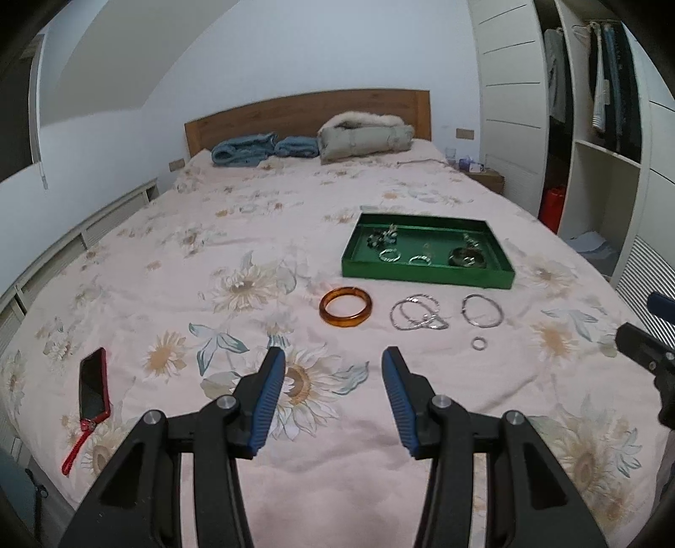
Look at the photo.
Do you think point <116, 261> or point <547, 193> is closer to the camera?
Point <116, 261>
Give me the range from the camera to point <285, 216>.
700 mm
What's the distance between point <121, 286> and point <149, 157>?
1947 mm
how far away is point <498, 183> from the camera in this shot
1452 mm
Tell me the distance from the viewpoint to point <125, 211>.
1458 mm
Along the viewing direction, how far away is point <149, 157>?
1652 mm
